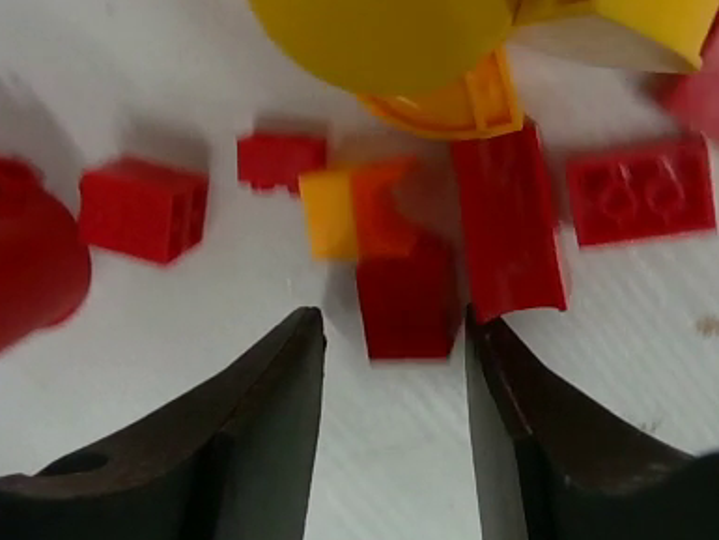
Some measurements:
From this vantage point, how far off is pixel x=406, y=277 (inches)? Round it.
around 5 in
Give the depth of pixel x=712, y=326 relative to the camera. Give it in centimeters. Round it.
around 14 cm
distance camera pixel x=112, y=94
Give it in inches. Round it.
around 6 in
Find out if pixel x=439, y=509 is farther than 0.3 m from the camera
nope
